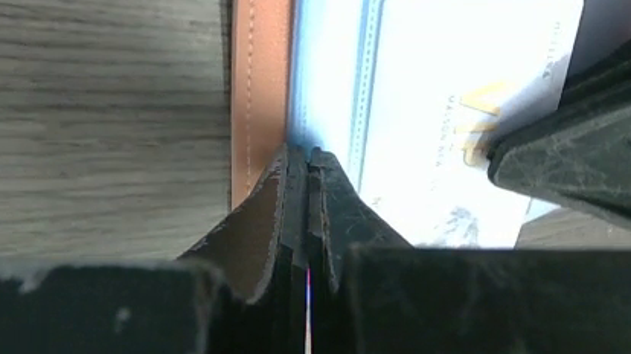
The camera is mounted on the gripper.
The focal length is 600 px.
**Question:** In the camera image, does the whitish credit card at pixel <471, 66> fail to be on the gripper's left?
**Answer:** yes

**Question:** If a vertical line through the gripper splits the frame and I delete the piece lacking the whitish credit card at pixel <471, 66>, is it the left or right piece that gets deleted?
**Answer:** left

